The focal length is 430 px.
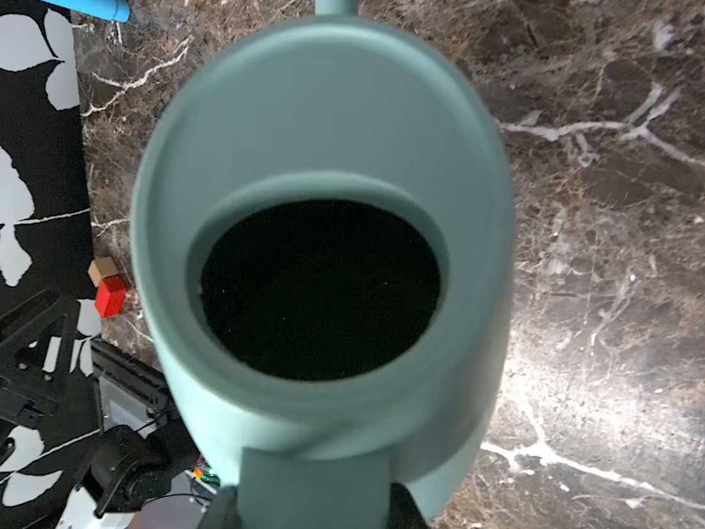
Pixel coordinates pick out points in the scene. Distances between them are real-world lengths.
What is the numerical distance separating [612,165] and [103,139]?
2.060 feet

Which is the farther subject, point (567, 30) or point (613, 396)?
point (613, 396)

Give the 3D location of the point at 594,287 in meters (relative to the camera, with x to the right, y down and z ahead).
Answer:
(0.158, 0.014, 0.306)

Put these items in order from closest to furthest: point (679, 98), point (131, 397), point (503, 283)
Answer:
point (503, 283)
point (679, 98)
point (131, 397)

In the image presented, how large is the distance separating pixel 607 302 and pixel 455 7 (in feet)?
0.712

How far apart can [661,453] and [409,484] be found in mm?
293

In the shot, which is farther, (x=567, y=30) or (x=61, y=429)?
(x=61, y=429)

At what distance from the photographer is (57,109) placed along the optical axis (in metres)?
0.640

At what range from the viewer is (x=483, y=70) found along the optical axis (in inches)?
12.43

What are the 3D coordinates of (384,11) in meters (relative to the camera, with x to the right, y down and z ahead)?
(0.024, -0.189, 0.345)

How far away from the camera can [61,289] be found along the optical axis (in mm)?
688

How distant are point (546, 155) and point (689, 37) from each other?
3.48 inches

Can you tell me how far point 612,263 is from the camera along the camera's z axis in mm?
298

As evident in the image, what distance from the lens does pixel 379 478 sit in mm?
77

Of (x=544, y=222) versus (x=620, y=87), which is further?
(x=544, y=222)

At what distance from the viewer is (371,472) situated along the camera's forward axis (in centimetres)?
7.7

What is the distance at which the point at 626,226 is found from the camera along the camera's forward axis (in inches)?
11.42

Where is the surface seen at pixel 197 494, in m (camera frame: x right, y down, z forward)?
(-0.228, 0.311, 0.610)

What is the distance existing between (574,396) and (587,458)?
4.2 centimetres

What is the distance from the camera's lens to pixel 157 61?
50.3 centimetres

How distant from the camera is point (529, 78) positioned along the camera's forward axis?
302 mm

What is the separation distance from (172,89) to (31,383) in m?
0.340

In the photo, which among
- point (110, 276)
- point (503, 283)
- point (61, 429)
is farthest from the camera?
point (61, 429)
